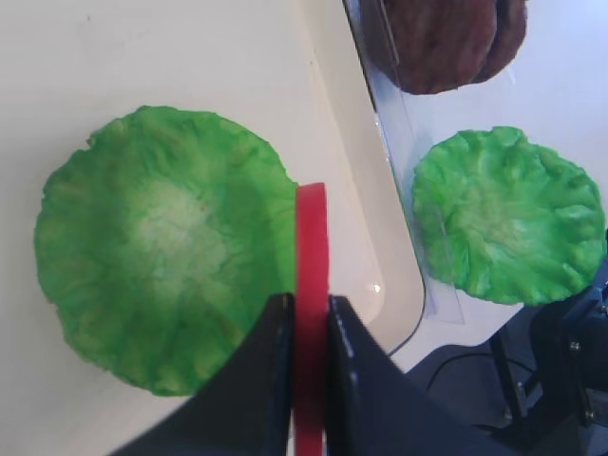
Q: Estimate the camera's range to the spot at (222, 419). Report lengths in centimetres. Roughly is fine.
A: 7
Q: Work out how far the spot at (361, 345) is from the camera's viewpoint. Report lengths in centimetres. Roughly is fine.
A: 9
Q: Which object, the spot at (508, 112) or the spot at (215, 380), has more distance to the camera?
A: spot at (508, 112)
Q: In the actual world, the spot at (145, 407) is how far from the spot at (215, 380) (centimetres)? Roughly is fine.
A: 15
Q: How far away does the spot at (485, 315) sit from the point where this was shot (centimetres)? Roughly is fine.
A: 36
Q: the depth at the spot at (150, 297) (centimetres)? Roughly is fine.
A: 19
